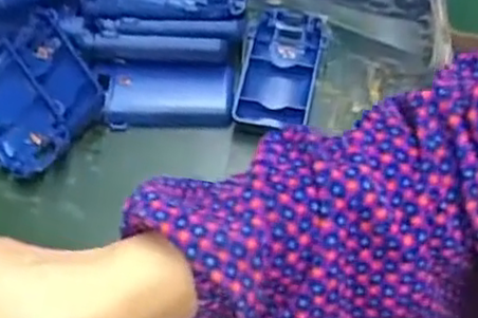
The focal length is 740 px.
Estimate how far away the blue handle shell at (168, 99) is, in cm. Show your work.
Opposite edges: (105, 95), (234, 95)
Real size ≈ 8.3 cm
Apparent size = 234 - 105 = 129 px
Depth = focal length * real size / apparent size = 740 * 8.3 / 129 = 47.6 cm
